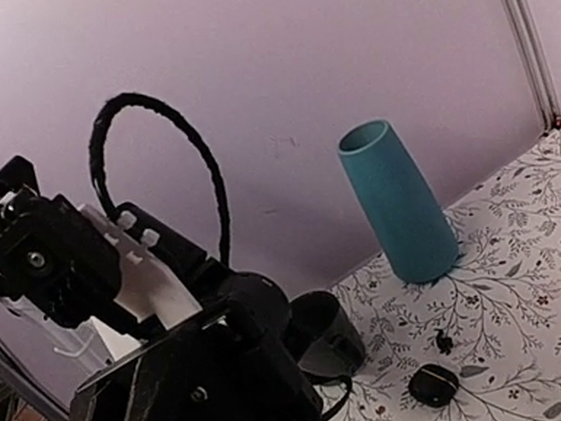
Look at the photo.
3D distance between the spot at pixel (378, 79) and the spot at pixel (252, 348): 0.612 m
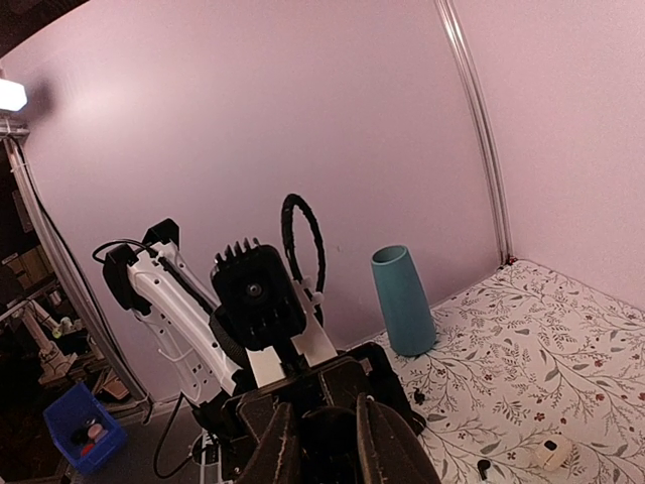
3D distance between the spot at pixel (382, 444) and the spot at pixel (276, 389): 0.110 m
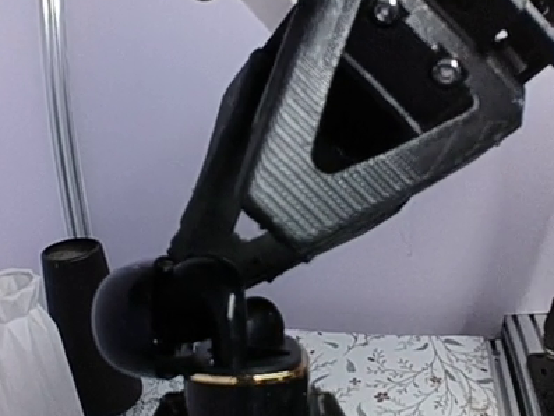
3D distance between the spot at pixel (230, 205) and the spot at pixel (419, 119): 0.053 m
